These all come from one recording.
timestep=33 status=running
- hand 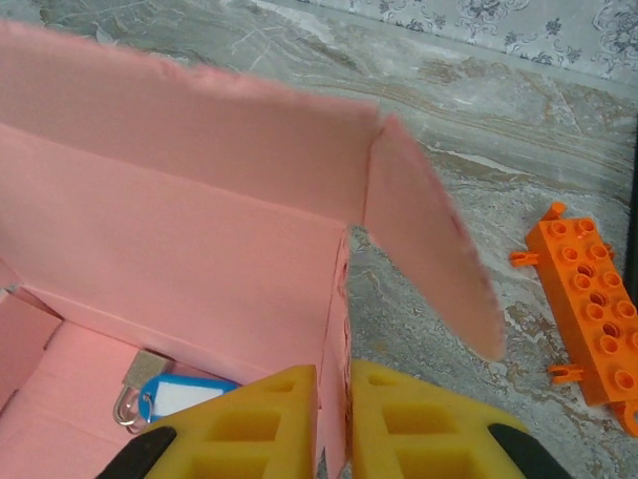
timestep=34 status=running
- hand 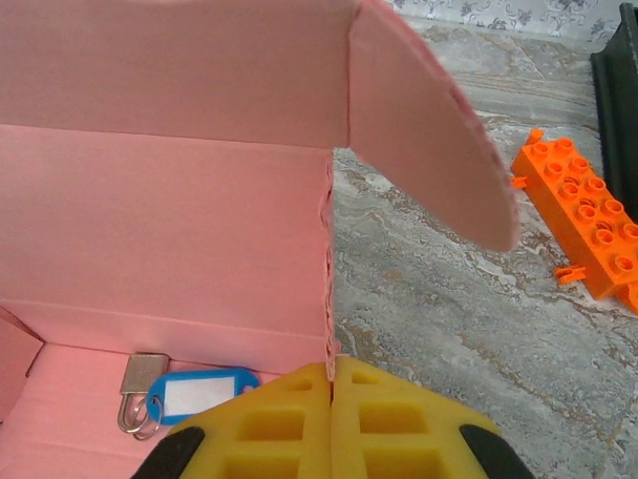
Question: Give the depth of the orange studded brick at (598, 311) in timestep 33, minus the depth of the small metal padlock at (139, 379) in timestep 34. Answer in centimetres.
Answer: 2.7 centimeters

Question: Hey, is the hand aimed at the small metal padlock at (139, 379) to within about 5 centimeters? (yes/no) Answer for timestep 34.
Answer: No

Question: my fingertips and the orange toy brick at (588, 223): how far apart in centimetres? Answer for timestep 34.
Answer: 18.7 centimeters

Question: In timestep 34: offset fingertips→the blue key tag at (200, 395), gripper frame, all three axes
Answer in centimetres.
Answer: Left: 5.2 centimeters, down: 6.2 centimeters, forward: 5.3 centimeters

